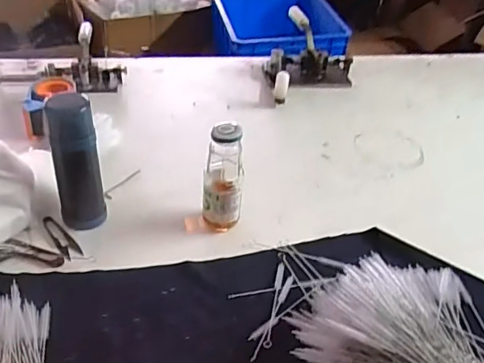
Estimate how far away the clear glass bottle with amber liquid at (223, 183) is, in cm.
75.2
